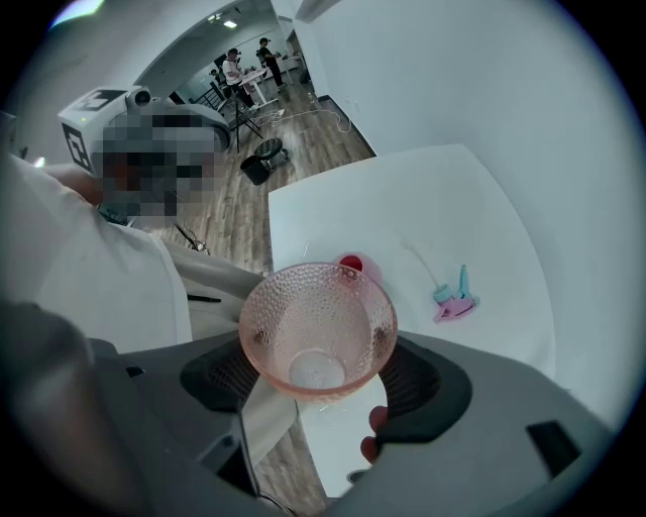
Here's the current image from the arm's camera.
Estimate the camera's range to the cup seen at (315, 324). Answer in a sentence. Along the camera's viewing axis, the cup seen at (315, 324) is 96 mm out.
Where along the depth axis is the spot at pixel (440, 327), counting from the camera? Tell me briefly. The depth of the spot at pixel (440, 327) is 205 mm.
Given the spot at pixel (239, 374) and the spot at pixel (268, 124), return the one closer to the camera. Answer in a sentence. Depth-wise, of the spot at pixel (239, 374) and the spot at pixel (268, 124), the nearer is the spot at pixel (239, 374).
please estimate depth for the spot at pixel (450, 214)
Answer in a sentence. The spot at pixel (450, 214) is at a depth of 253 mm.
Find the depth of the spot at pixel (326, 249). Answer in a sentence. The estimated depth of the spot at pixel (326, 249) from the camera is 302 mm.
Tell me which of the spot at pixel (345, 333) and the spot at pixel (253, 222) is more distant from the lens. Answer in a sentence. Between the spot at pixel (253, 222) and the spot at pixel (345, 333), the one that lies farther from the camera is the spot at pixel (253, 222).
